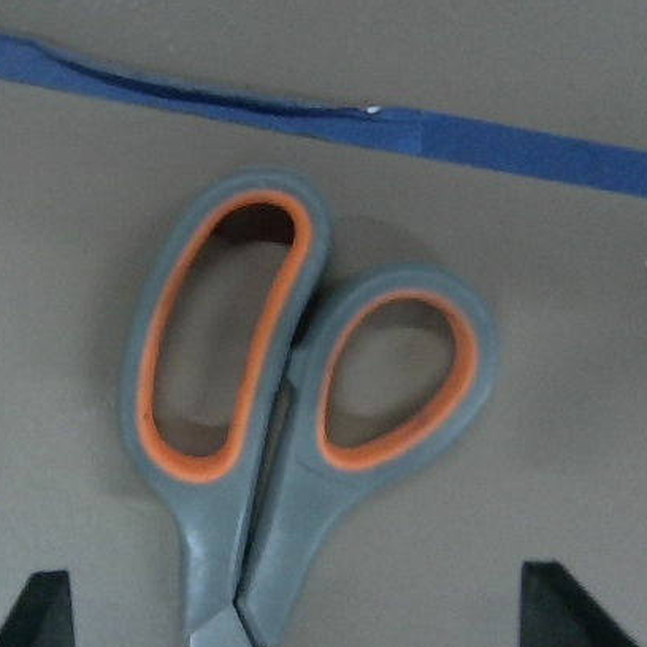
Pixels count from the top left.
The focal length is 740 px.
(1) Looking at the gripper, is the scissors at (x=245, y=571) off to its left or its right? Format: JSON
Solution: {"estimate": "left"}
